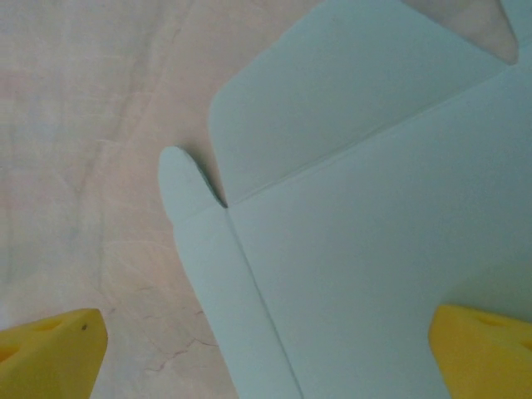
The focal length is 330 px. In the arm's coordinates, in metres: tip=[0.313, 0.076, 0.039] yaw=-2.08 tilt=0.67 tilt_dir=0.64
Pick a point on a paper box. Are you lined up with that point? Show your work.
Paper box: pixel (357, 249)
Spot straight below the gripper: (314, 286)
Gap right in the picture ~ 0.015 m
Gap up in the picture ~ 0.016 m
Picture right, in the arm's axes = (cos(yaw), sin(yaw)) = (cos(-2.08), sin(-2.08)) = (-0.487, -0.873)
Picture up, in the arm's axes = (-sin(yaw), cos(yaw)) = (0.873, -0.487)
Move = gap right * picture right + gap up * picture up = 0.015 * (-0.487, -0.873) + 0.016 * (0.873, -0.487) = (0.007, -0.021) m
New position = tip + move = (0.313, 0.076) + (0.007, -0.021) = (0.320, 0.055) m
Distance to move = sqrt(0.007**2 + (-0.021)**2) = 0.022 m
Lined up (within 0.02 m)? 0.022 >= 0.02, so no
